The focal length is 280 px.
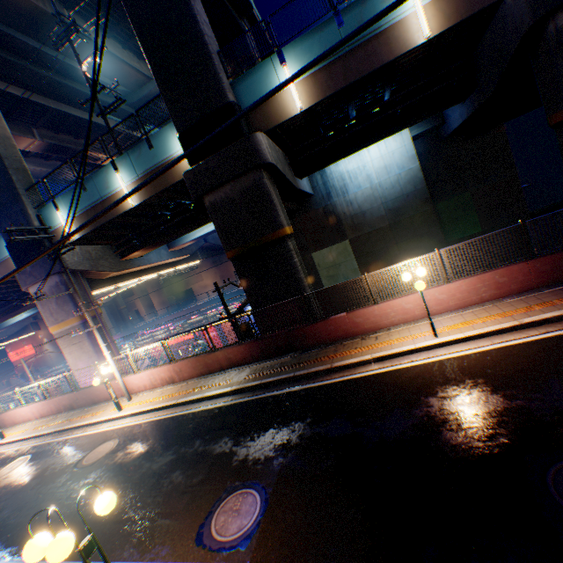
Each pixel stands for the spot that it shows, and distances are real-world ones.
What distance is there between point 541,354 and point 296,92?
12.2 m

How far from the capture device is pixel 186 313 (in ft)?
135

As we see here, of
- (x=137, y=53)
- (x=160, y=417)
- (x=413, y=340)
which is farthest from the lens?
(x=137, y=53)

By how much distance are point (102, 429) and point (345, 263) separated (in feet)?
58.0

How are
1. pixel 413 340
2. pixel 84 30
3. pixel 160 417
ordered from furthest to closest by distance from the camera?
1. pixel 84 30
2. pixel 160 417
3. pixel 413 340

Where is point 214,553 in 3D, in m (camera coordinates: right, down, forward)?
(-1.20, 4.85, 5.02)

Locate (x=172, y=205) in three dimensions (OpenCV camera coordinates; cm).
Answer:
(-695, -487, 1800)

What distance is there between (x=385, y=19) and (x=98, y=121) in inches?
1299

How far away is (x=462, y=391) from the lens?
253 inches

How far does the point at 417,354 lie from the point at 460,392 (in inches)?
84.9

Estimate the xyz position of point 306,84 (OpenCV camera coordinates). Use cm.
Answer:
(104, -818, 1166)

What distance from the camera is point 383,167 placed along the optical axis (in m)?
19.5

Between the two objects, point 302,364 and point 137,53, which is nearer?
point 302,364

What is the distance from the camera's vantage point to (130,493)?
7566mm

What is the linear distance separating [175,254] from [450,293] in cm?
2293

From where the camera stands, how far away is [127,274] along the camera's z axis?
73.4 feet

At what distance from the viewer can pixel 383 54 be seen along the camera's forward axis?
10734 millimetres

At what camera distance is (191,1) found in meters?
11.6

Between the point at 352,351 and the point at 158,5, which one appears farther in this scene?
the point at 158,5

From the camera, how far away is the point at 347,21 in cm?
1077

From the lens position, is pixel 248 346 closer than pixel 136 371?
Yes

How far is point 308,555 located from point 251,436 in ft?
12.2

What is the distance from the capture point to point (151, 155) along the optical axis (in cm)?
1423
